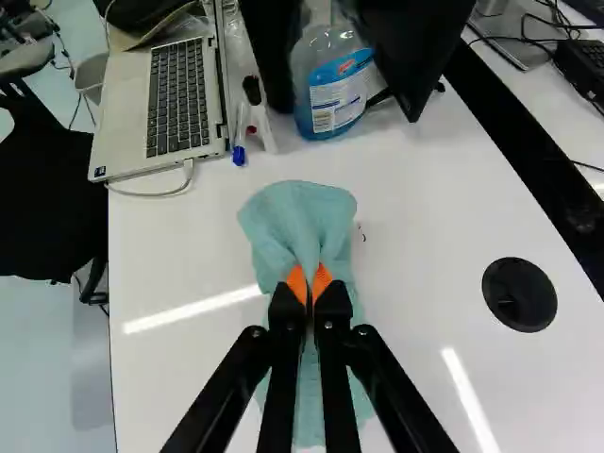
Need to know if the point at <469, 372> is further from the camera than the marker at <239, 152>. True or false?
False
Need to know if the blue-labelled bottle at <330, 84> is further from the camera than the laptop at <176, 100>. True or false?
False
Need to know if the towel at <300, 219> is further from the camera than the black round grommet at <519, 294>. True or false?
False
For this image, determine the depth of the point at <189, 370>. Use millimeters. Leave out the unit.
255
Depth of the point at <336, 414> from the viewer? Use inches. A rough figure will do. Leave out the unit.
3
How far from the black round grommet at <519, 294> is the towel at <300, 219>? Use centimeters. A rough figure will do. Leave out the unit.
28
